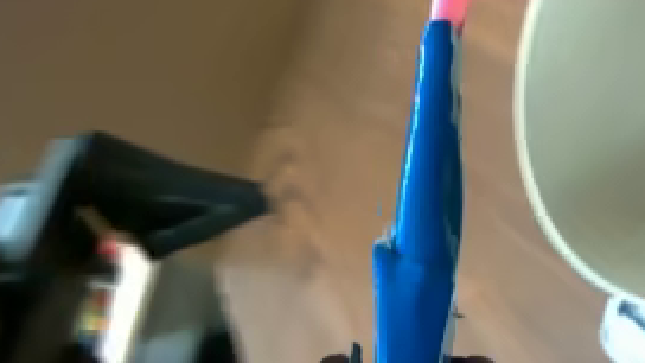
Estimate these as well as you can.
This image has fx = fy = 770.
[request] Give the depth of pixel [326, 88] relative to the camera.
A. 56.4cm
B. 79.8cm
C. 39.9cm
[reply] B. 79.8cm
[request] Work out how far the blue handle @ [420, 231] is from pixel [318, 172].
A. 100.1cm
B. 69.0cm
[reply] B. 69.0cm
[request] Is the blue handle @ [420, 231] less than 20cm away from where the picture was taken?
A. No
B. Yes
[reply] B. Yes
